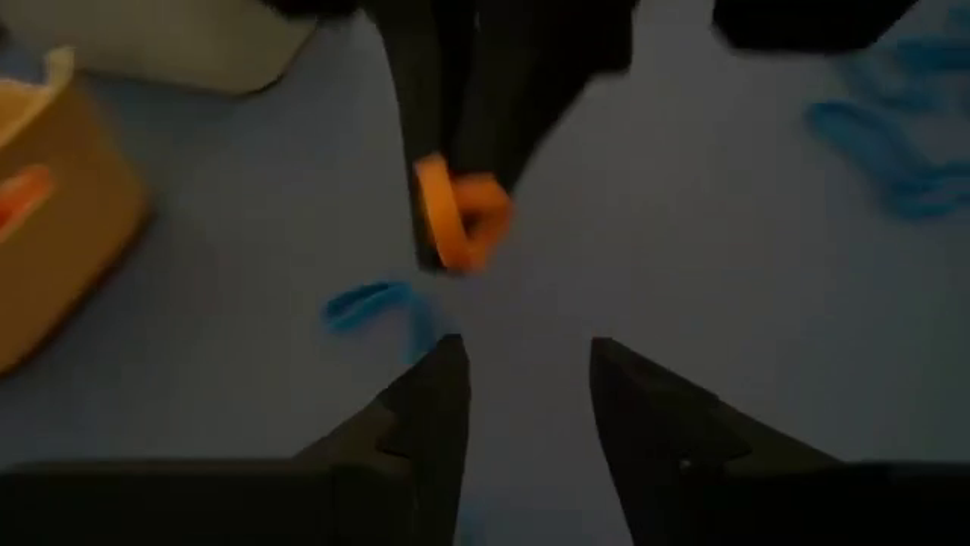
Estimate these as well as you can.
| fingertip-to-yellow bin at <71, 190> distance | 21 centimetres |
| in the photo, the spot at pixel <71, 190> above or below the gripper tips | above |
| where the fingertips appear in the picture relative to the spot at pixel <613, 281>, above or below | below |
